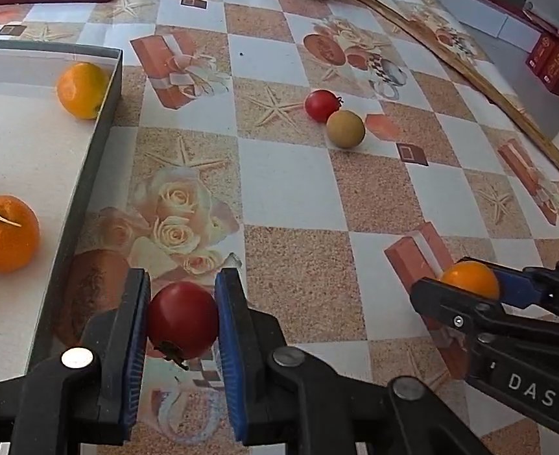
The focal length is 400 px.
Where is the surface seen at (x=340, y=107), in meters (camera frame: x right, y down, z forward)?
(0.050, -0.090, 0.298)

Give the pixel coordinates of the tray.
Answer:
(85,179)

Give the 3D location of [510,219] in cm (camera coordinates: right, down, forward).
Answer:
(19.5, 0.0, 29.3)

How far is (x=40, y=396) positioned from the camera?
0.195 feet

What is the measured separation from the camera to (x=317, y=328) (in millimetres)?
195

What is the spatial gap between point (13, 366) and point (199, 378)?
0.265ft

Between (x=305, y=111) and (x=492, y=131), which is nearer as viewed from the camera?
(x=305, y=111)

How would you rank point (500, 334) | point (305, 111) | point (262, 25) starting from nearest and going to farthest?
1. point (500, 334)
2. point (305, 111)
3. point (262, 25)

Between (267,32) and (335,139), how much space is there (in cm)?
14.8

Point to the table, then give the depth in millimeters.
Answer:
(294, 193), 238 millimeters

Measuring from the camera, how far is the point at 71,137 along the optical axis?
0.207 metres

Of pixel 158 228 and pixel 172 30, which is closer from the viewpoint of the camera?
pixel 158 228

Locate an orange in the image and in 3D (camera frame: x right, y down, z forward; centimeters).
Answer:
[471,278], at (9.8, 2.7, 18.5)

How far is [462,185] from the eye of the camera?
0.964 ft

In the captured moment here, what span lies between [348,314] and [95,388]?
153mm

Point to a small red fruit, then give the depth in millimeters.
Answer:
[181,317], 101 millimeters

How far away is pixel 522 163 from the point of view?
346 mm

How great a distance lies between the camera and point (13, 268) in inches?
5.73

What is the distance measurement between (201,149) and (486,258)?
212 millimetres

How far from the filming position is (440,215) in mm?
267

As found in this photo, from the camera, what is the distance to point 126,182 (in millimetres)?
205
